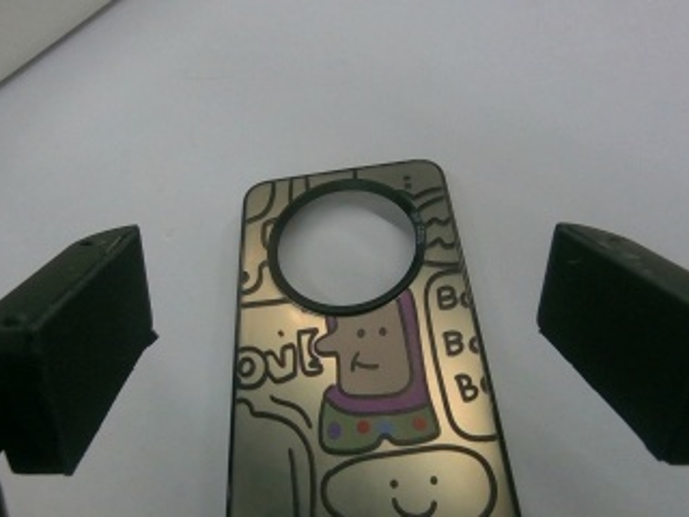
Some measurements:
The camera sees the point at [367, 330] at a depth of 150 millimeters.
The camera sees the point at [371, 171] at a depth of 183 millimeters.
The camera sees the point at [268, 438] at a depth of 136 millimeters.
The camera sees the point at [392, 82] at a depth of 218 millimeters.
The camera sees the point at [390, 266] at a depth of 170 millimeters.
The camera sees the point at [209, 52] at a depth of 251 millimeters.
